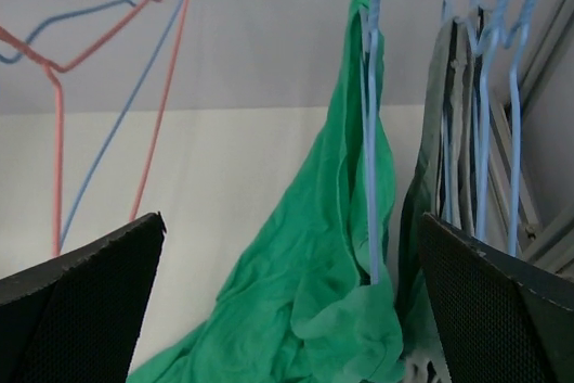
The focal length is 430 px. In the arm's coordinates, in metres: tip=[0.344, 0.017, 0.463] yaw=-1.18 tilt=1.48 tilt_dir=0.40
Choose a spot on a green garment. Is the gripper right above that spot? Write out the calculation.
Green garment: at (299, 329)
Going straight down, the gripper lands at: (320, 377)
Error right in the image ≈ -0.019 m
Error up in the image ≈ 0.038 m
Image right, in the arm's axes = (cos(yaw), sin(yaw)) = (cos(-1.18), sin(-1.18)) = (0.381, -0.925)
Image up, in the arm's axes = (-sin(yaw), cos(yaw)) = (0.925, 0.381)
Move = error right * image right + error up * image up = -0.019 * (0.381, -0.925) + 0.038 * (0.925, 0.381) = (0.028, 0.032) m
New position = tip + move = (0.344, 0.017) + (0.028, 0.032) = (0.372, 0.049) m
Distance to move = sqrt(0.028^2 + 0.032^2) = 0.043 m
Lined up (within 0.02 m)? 0.043 >= 0.02, so no
